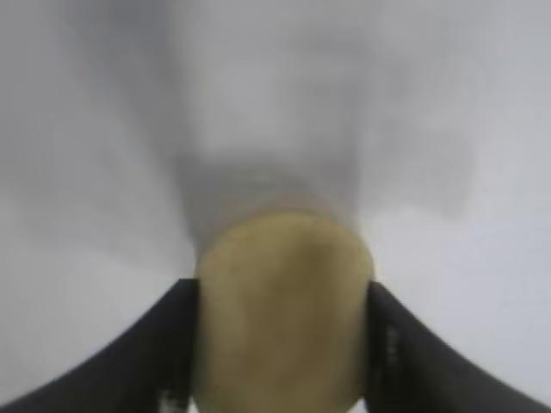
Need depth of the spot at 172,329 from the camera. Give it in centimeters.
9.1 centimeters.
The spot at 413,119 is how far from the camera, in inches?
4.7 inches.
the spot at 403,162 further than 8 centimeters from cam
Yes.
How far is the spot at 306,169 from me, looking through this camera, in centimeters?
12.6 centimeters.
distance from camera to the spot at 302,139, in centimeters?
12.3 centimeters.
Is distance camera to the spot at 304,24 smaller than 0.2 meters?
Yes.
